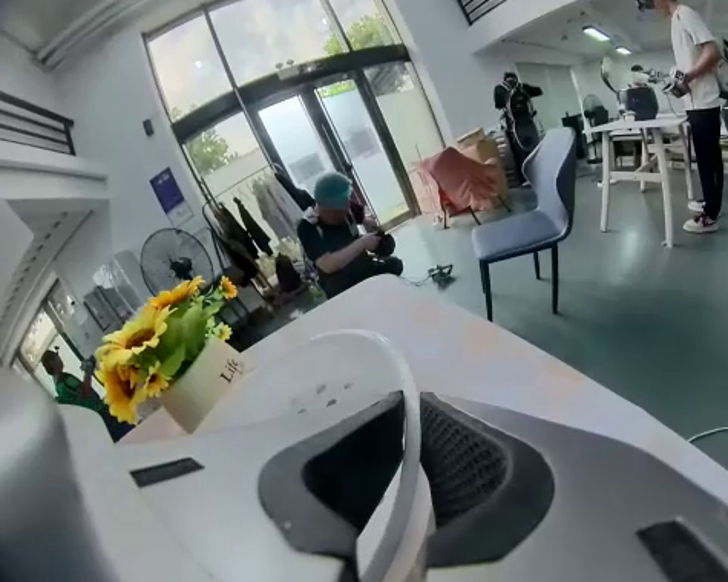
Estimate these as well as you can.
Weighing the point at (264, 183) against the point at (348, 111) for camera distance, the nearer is the point at (264, 183).
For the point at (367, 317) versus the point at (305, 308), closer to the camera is the point at (367, 317).
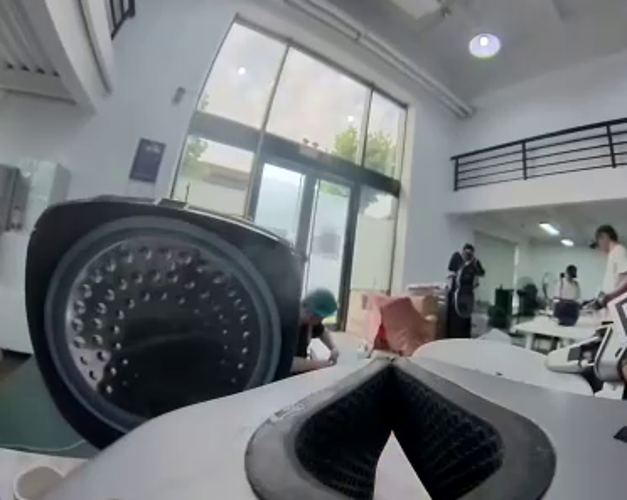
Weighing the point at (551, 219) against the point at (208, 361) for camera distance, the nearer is the point at (208, 361).
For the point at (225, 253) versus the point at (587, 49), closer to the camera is the point at (225, 253).
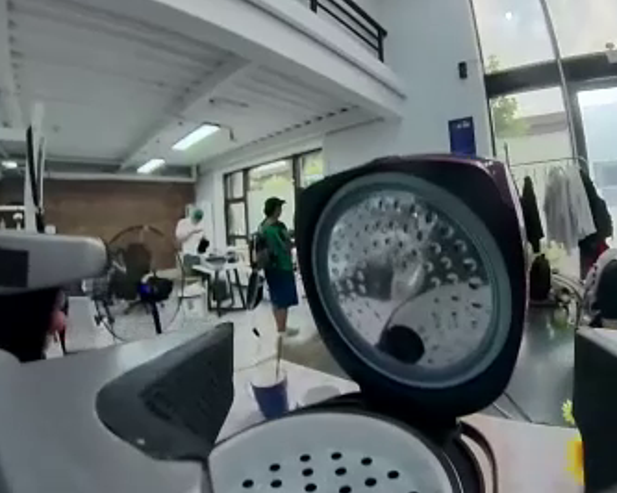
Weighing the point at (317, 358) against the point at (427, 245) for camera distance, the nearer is the point at (427, 245).
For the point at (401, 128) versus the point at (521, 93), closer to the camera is the point at (521, 93).
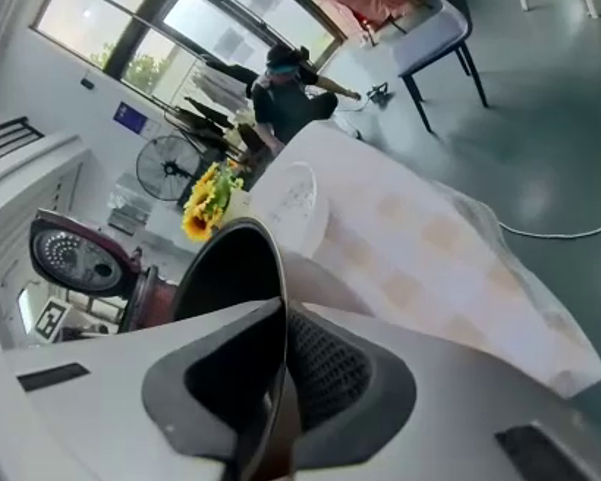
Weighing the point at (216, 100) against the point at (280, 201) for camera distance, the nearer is the point at (280, 201).
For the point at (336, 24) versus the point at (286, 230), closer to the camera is the point at (286, 230).
